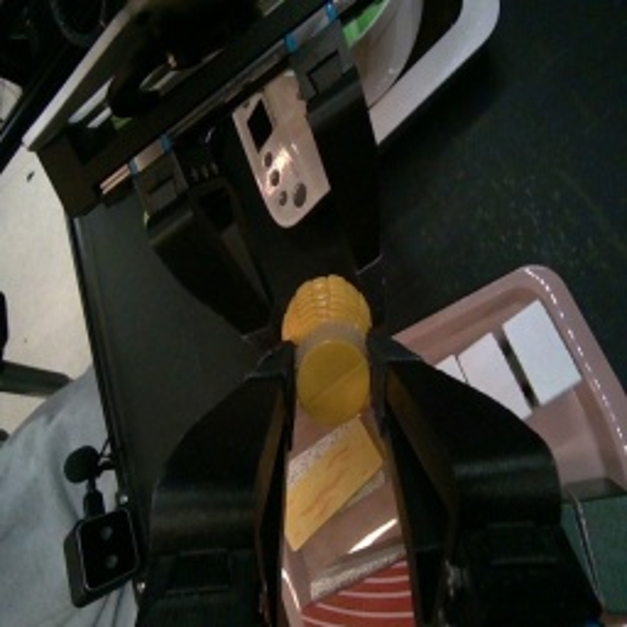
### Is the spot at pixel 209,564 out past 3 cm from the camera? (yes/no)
Yes.

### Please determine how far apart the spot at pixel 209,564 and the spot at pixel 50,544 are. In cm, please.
63.8 cm.

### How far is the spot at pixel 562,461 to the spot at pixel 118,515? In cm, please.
35.9 cm.

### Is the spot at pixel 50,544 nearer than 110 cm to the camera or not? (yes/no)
Yes.

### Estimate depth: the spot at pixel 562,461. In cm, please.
22.8 cm.

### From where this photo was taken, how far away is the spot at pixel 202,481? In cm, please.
7.3 cm.

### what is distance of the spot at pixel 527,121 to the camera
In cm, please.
25.2 cm.

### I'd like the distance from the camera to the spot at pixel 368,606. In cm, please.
23.0 cm.

